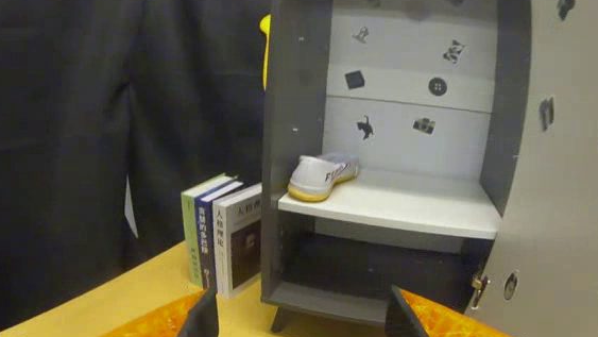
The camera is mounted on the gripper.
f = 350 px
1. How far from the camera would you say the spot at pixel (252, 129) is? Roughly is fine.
Approximately 876 mm.
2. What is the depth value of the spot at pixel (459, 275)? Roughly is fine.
Approximately 602 mm.
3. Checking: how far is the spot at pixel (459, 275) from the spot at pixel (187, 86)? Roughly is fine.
Approximately 842 mm.
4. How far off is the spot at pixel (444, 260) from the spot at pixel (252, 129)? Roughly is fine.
Approximately 582 mm.
